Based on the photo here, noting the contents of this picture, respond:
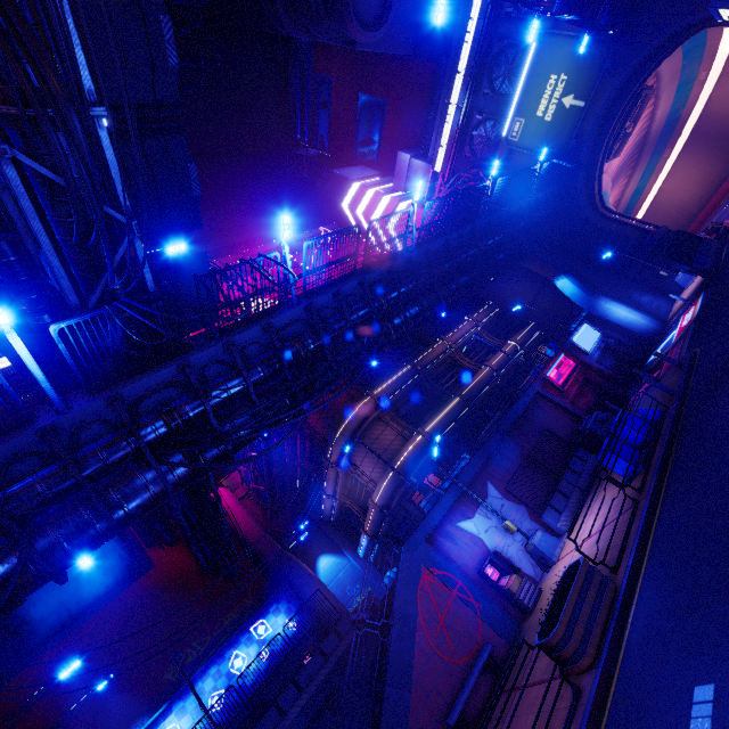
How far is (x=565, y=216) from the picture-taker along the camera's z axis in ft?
105

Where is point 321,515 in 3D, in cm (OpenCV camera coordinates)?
(-393, 1387, 3350)

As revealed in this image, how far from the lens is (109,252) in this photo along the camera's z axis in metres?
7.98

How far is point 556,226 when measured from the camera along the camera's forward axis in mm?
30578

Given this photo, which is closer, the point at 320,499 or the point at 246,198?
the point at 320,499

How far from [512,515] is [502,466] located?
2469mm

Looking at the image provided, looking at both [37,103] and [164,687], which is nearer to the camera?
[37,103]

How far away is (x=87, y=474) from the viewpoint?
8594 millimetres

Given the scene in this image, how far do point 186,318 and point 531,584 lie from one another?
14.4m

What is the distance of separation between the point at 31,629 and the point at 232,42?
241 feet

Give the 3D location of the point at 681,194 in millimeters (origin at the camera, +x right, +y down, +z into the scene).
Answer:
(45637, -24498, 52438)

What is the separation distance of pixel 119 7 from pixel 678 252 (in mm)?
32945

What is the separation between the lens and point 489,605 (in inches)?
517

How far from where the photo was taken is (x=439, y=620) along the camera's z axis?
1264 centimetres

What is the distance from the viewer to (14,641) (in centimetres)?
2112

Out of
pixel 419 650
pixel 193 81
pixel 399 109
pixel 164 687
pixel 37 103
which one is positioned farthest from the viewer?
pixel 193 81

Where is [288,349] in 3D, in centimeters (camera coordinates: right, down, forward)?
(-279, -57, 1343)

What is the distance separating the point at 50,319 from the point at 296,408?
906 cm

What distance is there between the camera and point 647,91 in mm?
30547

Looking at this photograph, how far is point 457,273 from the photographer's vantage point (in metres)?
21.4

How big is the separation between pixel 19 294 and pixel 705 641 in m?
18.4

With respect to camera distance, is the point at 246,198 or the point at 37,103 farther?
the point at 246,198

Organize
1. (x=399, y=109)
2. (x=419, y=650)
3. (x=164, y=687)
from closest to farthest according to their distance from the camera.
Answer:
1. (x=419, y=650)
2. (x=164, y=687)
3. (x=399, y=109)
